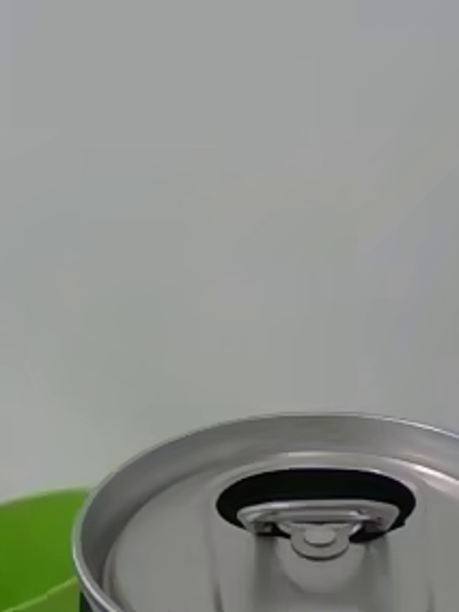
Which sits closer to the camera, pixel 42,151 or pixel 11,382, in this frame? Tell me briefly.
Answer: Pixel 42,151 is closest.
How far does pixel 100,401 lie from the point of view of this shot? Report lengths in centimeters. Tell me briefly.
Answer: The depth is 57.0 centimetres.
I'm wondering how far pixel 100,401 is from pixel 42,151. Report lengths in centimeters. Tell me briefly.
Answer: ~16.1 centimetres
